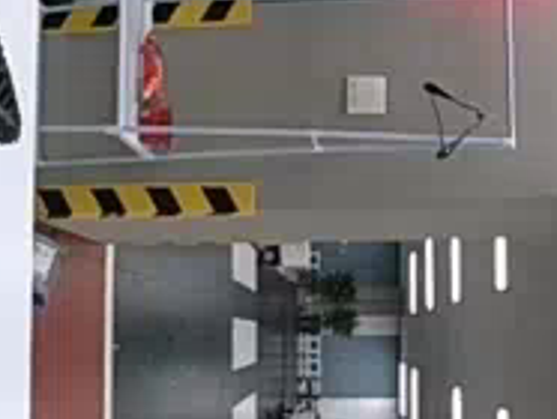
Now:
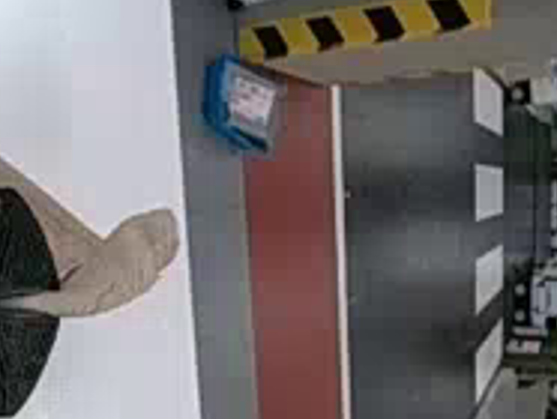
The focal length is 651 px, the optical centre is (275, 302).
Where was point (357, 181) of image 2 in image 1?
[126, 334]
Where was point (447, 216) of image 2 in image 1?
[207, 367]
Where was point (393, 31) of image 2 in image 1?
[171, 209]
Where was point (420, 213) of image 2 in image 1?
[184, 364]
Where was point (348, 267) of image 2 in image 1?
[115, 418]
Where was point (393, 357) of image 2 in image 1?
out of view
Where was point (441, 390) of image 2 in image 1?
out of view
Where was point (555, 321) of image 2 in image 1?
out of view
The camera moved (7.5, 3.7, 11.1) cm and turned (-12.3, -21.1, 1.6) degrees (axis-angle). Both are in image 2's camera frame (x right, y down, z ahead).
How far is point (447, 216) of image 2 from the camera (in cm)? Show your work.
In image 1: (207, 367)
Lens distortion: small
Without the rotation = (207, 367) rotated by (12.3, 21.1, -1.6) degrees = (452, 223)
Parallax in y = 223 - 216 = 7 px, too small to triangulate
Depth by eye: about 528.9 cm
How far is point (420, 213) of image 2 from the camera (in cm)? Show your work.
In image 1: (184, 364)
Lens distortion: small
Without the rotation = (184, 364) rotated by (12.3, 21.1, -1.6) degrees = (428, 221)
Parallax in x = 428 - 420 = 8 px, too small to triangulate
Depth by eye: about 449.8 cm
